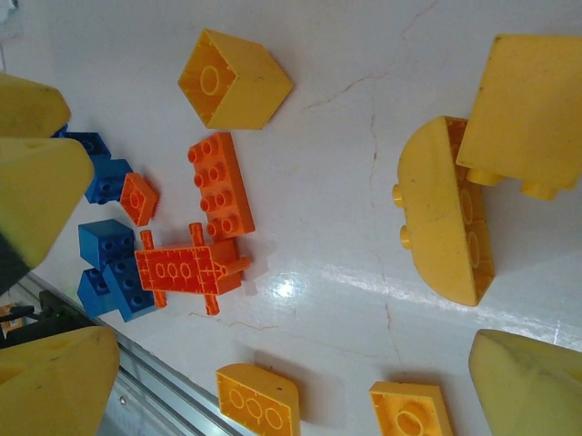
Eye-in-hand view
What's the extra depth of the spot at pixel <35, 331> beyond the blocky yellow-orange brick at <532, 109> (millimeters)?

320 mm more distance.

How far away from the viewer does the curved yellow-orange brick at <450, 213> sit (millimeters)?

116 mm.

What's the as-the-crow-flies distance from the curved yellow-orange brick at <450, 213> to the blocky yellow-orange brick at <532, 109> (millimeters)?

Best guess: 37 mm.

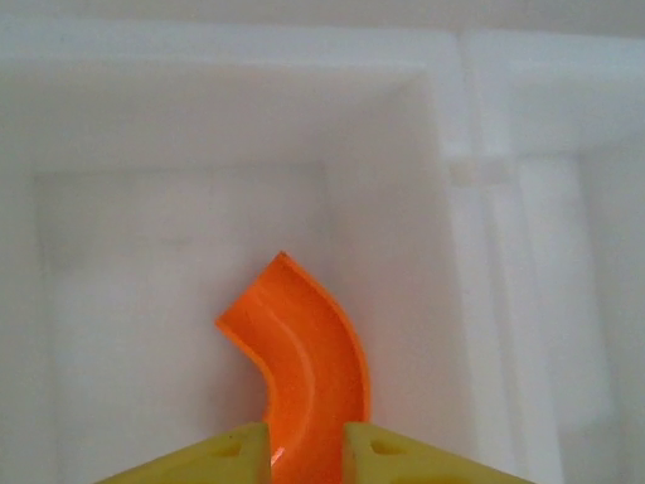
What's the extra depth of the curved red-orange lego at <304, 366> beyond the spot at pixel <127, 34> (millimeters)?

46 mm more distance.

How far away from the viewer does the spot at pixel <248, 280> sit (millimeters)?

172 mm.

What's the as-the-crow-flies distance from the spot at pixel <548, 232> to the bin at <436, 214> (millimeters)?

Best guess: 119 mm.

